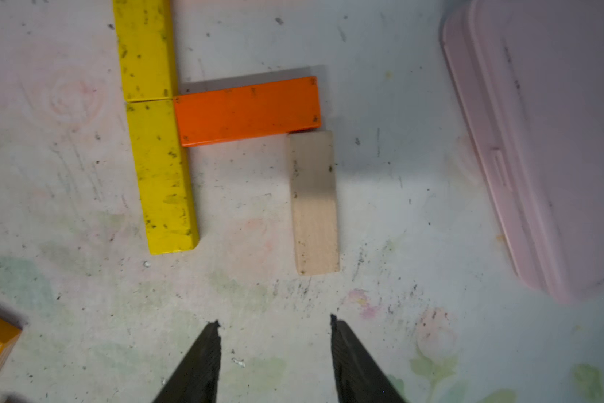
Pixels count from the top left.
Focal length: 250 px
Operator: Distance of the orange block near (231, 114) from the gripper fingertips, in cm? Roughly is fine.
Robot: That's about 11 centimeters.
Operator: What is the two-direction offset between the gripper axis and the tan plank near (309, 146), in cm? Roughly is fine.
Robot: Move 2 centimeters right and 4 centimeters up.
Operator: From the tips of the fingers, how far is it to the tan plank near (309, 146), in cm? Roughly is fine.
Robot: Distance is 10 centimeters.
